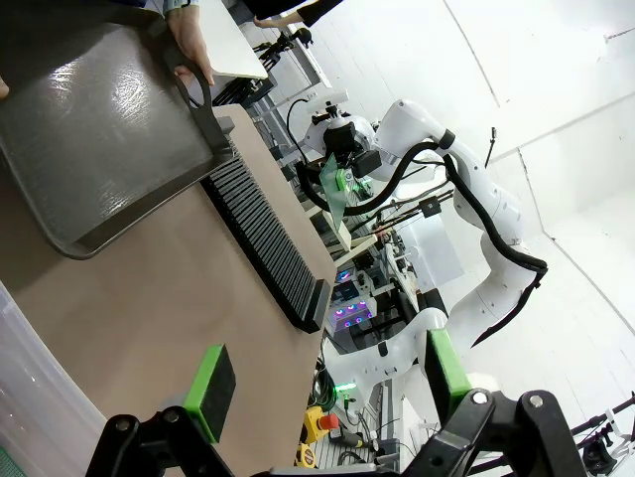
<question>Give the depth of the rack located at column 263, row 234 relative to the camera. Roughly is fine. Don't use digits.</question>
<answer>Seventy-four centimetres</answer>
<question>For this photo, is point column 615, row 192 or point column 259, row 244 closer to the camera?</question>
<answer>Point column 259, row 244</answer>
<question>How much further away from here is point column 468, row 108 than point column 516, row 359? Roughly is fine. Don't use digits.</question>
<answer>Eighty-five centimetres</answer>
